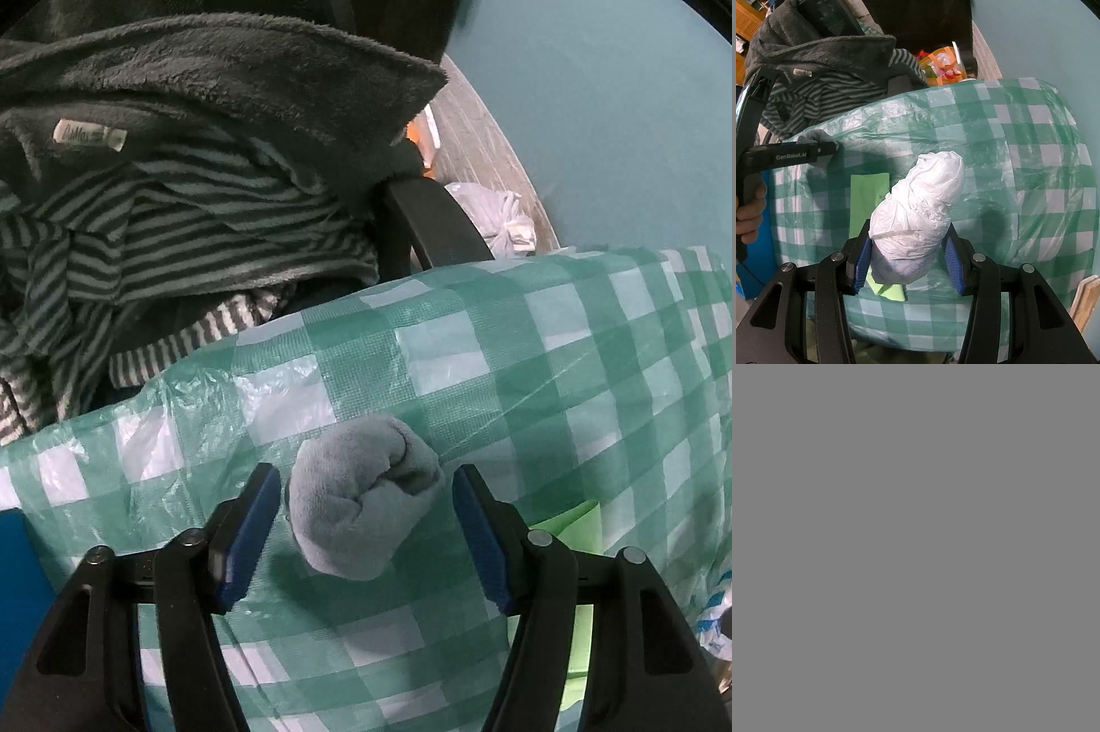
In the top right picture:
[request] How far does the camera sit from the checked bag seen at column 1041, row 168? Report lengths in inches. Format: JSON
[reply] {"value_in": 6.9}
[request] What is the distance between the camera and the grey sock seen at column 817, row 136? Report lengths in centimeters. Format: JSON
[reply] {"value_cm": 21.6}
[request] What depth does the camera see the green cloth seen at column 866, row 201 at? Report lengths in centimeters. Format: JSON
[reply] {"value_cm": 22.2}
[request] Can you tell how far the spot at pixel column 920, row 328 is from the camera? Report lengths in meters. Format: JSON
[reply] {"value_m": 0.178}
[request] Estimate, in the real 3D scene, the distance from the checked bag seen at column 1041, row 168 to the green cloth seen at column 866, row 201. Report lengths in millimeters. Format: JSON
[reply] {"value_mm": 232}
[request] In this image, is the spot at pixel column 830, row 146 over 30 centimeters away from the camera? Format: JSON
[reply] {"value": false}
